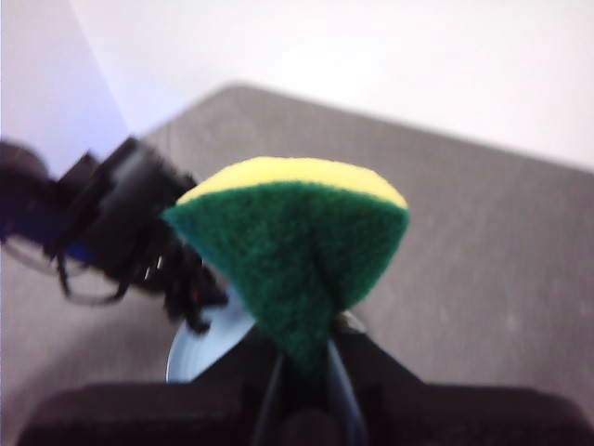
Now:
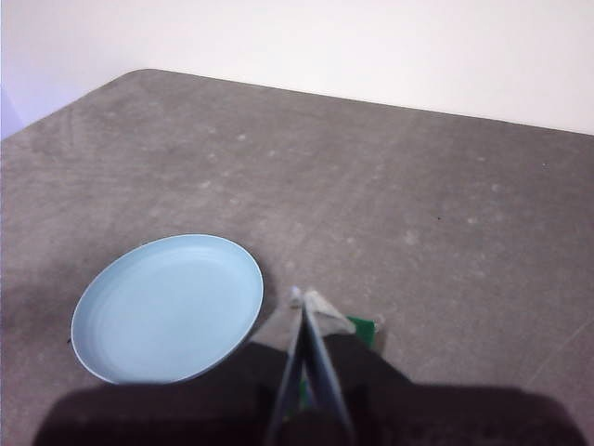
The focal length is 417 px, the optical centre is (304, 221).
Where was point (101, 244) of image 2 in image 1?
hidden
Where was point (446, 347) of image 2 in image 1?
out of view
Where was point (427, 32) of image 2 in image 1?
[550, 78]
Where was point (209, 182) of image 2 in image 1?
hidden
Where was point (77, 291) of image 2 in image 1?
[173, 334]
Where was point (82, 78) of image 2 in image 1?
[181, 88]
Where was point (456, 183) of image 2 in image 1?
[568, 257]
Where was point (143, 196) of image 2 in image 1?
hidden
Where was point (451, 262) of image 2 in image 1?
[558, 360]
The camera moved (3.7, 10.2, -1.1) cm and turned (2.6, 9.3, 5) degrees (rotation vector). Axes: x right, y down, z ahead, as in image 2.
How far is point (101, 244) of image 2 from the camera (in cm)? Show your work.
In image 1: hidden, so can't triangulate
Estimated depth: about 56.4 cm
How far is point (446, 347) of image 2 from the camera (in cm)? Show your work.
In image 1: out of view, so can't triangulate
Estimated depth: about 41.5 cm
